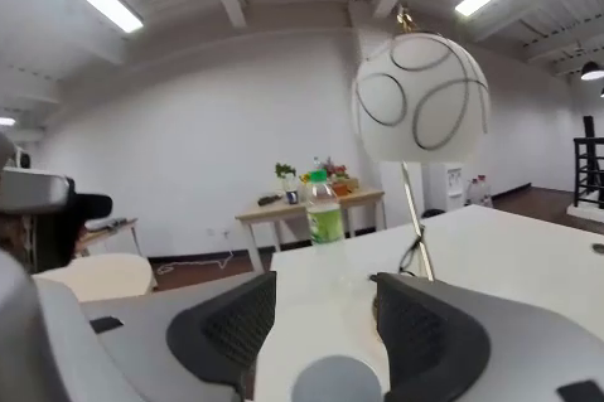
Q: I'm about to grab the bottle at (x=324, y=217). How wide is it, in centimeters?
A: About 5.5 centimeters
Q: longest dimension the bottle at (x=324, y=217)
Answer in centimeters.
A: About 12.8 centimeters
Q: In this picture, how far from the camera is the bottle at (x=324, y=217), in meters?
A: About 0.322 meters
